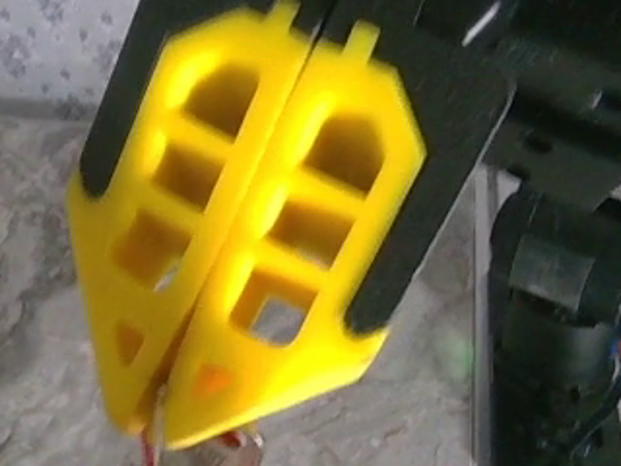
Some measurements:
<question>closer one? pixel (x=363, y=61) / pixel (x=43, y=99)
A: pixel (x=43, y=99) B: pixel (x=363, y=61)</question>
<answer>B</answer>
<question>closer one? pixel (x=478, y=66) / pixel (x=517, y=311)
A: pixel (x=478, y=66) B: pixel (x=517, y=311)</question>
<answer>A</answer>
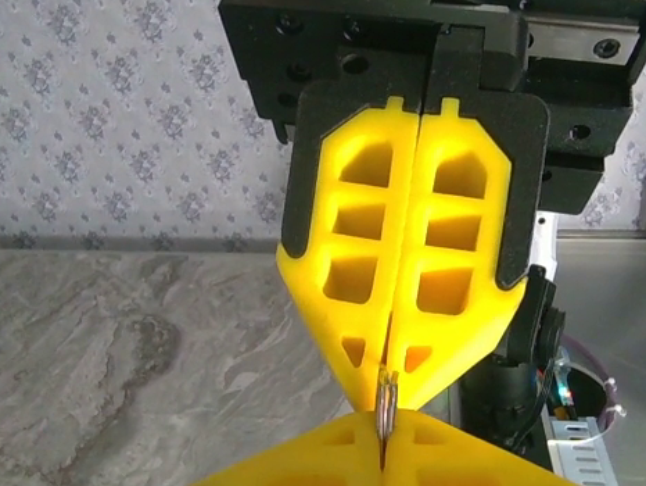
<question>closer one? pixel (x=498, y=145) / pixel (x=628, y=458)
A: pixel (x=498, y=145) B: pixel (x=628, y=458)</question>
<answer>A</answer>
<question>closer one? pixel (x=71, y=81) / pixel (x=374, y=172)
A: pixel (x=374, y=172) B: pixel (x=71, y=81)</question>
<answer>A</answer>
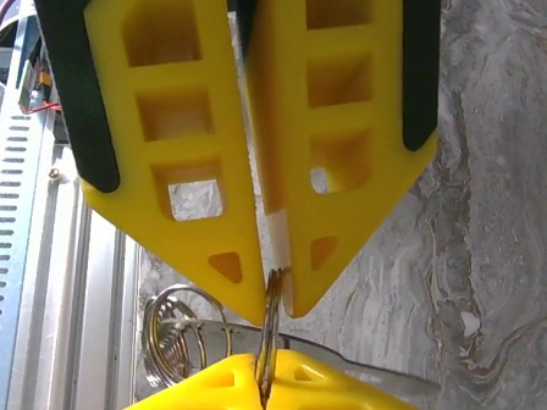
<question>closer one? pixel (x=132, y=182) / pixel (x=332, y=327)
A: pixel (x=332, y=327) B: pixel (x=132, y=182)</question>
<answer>B</answer>
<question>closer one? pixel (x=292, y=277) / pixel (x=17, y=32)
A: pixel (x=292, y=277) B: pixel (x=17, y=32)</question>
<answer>A</answer>
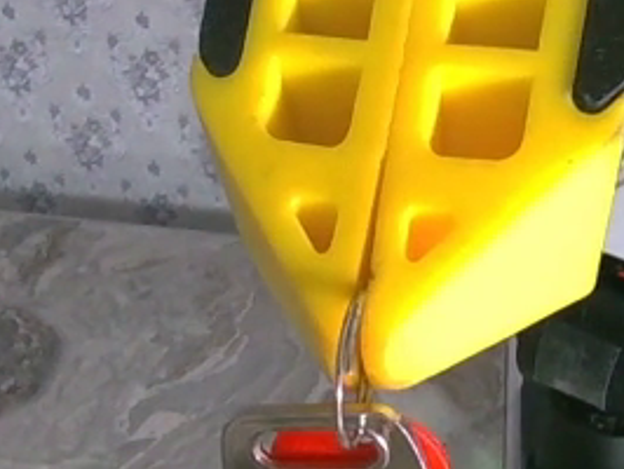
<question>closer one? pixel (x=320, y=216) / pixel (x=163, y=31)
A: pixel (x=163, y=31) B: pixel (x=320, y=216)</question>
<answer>B</answer>
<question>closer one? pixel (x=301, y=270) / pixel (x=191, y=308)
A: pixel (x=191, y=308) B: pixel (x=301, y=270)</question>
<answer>B</answer>
